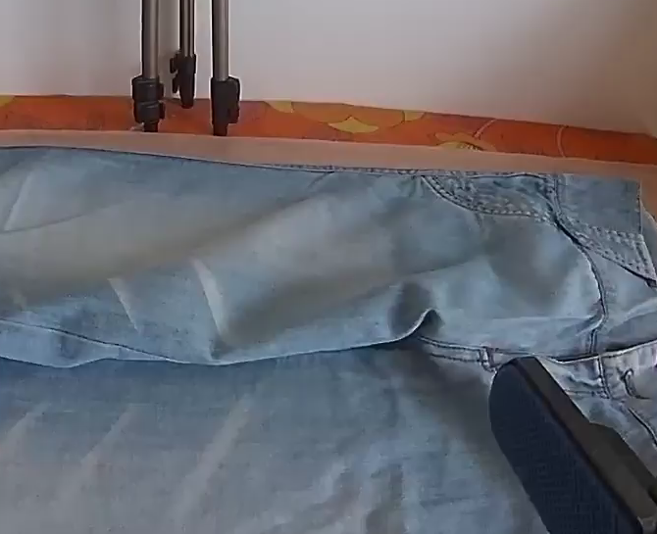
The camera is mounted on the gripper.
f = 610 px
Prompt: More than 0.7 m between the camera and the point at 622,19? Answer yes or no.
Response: No.

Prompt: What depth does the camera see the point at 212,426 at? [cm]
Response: Depth: 26.9 cm.

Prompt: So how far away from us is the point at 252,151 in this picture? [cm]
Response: 49.6 cm.

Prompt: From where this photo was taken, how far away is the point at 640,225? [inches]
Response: The depth is 16.7 in.

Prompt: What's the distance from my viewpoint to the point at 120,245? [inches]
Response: The camera is 14.1 in from the point at 120,245.

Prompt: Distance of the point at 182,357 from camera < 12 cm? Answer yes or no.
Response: No.

